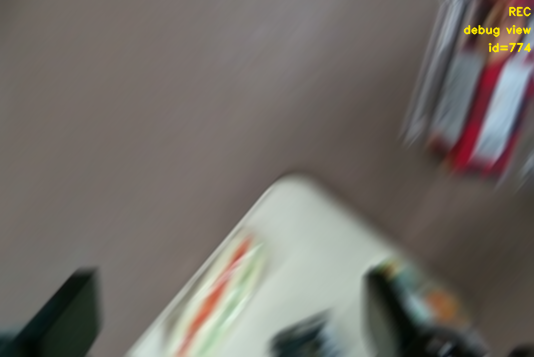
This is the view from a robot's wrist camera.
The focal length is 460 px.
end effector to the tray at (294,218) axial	13.0 inches
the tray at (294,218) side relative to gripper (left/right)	right
